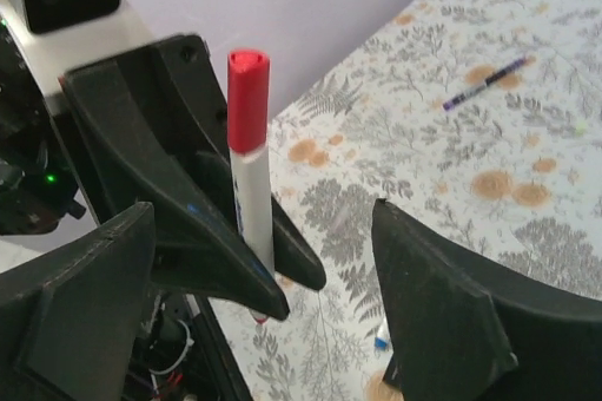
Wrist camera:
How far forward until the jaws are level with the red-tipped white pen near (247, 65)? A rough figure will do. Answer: Around 0.02 metres.
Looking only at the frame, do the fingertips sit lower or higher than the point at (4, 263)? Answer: Higher.
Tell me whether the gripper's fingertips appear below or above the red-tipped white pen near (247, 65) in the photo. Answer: Below.
